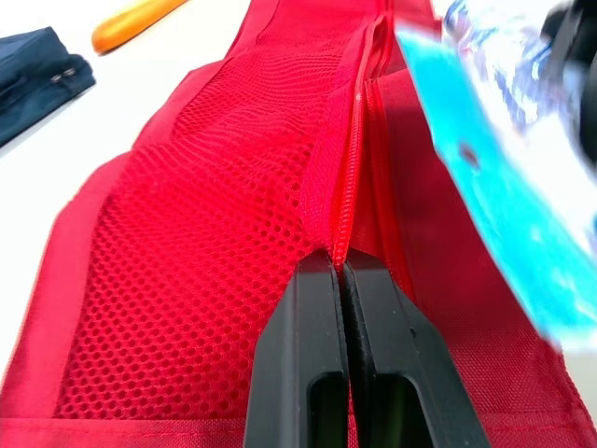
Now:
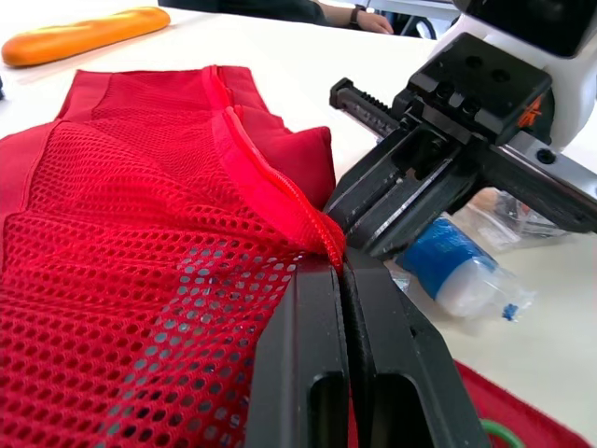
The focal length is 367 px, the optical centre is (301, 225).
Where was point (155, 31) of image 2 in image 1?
out of view
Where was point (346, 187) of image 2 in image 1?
moved
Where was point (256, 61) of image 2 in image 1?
out of view
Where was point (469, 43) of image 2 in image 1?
out of view
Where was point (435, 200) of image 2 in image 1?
moved
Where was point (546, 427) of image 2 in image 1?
out of view
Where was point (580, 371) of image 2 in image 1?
out of view
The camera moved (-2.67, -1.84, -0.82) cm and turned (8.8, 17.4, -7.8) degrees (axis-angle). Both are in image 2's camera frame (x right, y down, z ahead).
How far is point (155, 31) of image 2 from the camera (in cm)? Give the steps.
In image 1: out of view, so can't triangulate
Estimated depth ~ 50.8 cm
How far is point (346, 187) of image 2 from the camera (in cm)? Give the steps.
In image 1: it moved, so can't triangulate
Estimated depth ~ 12.7 cm
